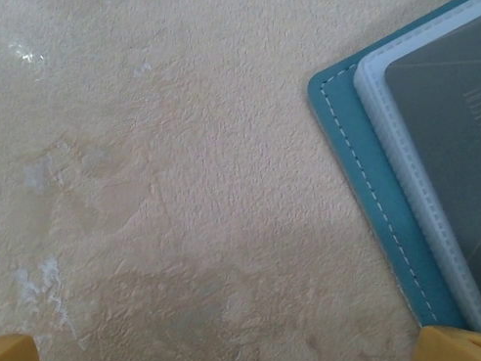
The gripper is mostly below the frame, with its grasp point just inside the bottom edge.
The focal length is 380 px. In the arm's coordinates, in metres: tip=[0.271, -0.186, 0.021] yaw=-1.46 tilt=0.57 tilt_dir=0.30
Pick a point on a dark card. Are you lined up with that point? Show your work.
Dark card: pixel (478, 142)
Spot straight below the gripper: (226, 340)
Offset right in the picture ≈ 0.058 m
Offset up in the picture ≈ 0.048 m
Picture right, in the arm's axes = (cos(yaw), sin(yaw)) = (cos(-1.46), sin(-1.46)) = (0.111, -0.994)
Picture up, in the arm's axes = (-sin(yaw), cos(yaw)) = (0.994, 0.111)
Move = offset right × picture right + offset up × picture up = 0.058 × (0.111, -0.994) + 0.048 × (0.994, 0.111) = (0.054, -0.052) m
Goal = tip + move = (0.271, -0.186) + (0.054, -0.052) = (0.325, -0.238) m
Distance to move = √(0.054² + (-0.052)²) = 0.075 m
Lined up (within 0.02 m)? 0.075 ≥ 0.02, so no
